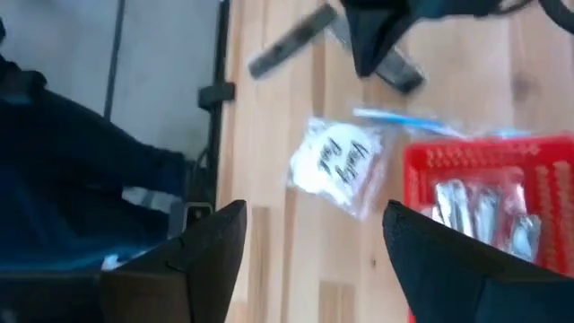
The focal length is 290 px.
[request] Estimate the left/right move needed to align the gripper with the red basket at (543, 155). [millimetres]
[reply] right: 184 mm
[request] What's the forward offset of the red basket from the fingertips along the tool axis? [millimetres]
[reply] 112 mm
